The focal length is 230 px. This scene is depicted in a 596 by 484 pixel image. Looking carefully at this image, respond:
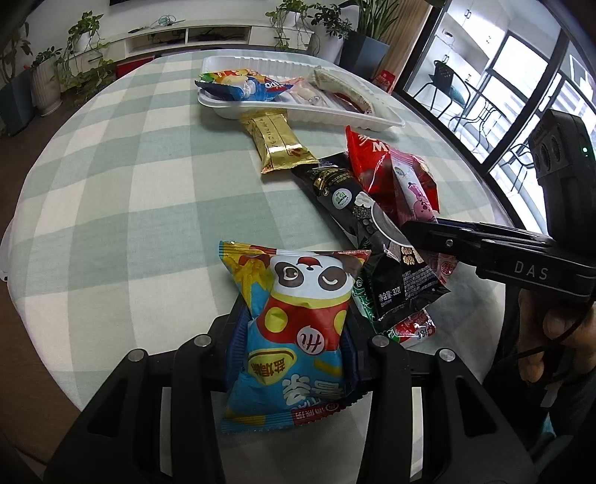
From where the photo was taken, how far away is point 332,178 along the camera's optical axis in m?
0.160

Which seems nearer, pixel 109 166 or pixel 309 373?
pixel 309 373

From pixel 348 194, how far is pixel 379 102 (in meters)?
0.221

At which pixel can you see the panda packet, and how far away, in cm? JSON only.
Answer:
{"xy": [294, 319], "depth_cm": 8.3}

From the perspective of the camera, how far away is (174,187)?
0.151 m

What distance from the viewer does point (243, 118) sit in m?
0.204

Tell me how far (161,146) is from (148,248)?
10.4cm

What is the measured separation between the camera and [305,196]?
176mm

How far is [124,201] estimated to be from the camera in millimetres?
134

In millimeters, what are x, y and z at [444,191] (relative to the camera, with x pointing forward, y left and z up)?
(255, -204, 63)

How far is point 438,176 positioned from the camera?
0.890ft

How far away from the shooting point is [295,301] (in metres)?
0.086

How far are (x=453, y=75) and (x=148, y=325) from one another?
9.713 ft

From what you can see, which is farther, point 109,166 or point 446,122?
point 446,122

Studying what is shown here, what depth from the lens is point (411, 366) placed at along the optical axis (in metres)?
0.064

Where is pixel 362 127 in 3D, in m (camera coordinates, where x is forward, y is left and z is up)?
(0.268, -0.092, 0.146)

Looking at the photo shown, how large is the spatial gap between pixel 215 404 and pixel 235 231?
0.105m

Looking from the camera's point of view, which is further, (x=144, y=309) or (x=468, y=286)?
(x=468, y=286)
